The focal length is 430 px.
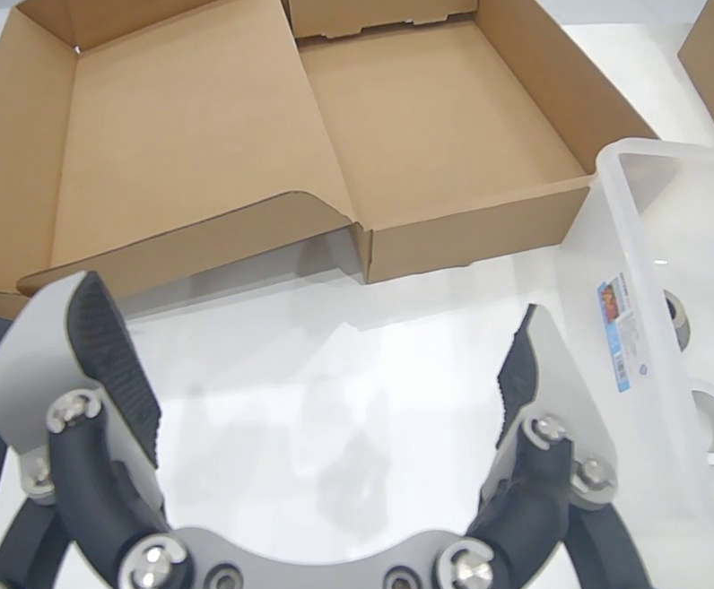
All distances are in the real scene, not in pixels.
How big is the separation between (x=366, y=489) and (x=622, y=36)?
50.8 centimetres

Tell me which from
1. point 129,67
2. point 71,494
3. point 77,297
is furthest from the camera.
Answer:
point 129,67

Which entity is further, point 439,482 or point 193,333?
point 193,333

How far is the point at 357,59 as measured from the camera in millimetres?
416

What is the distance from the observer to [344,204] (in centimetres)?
25.2

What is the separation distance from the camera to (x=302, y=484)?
240mm

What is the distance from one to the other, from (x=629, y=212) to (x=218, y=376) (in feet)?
0.80

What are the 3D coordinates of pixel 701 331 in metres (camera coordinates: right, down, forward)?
(0.228, 0.024, 0.308)

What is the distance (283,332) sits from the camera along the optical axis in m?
0.28

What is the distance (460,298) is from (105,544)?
0.26 metres

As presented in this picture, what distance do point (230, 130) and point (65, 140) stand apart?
139mm

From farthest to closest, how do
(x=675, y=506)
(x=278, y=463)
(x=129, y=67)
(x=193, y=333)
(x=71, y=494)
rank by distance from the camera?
(x=129, y=67), (x=193, y=333), (x=278, y=463), (x=675, y=506), (x=71, y=494)

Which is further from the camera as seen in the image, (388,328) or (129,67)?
(129,67)

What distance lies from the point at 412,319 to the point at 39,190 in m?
0.27

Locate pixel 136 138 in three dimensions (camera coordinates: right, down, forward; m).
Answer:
(-0.162, -0.117, 0.296)

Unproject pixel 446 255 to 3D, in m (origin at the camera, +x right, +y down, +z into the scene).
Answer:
(0.058, -0.026, 0.292)

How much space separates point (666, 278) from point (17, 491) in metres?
0.45

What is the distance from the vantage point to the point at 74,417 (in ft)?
0.25

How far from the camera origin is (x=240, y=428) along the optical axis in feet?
0.82

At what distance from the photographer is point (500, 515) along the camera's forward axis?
7.5 centimetres

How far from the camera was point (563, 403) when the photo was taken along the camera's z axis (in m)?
0.10

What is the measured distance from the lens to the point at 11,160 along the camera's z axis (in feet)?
0.82

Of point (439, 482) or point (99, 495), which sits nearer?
point (99, 495)
